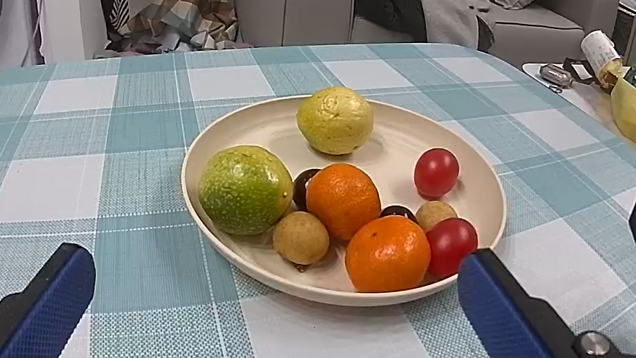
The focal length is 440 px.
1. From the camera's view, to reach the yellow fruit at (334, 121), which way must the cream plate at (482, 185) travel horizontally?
left
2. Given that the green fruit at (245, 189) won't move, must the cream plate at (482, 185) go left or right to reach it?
left
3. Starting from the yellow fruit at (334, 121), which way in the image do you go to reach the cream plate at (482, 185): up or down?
down
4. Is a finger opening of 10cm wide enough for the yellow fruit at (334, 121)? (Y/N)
Y
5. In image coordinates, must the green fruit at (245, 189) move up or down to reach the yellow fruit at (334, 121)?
up
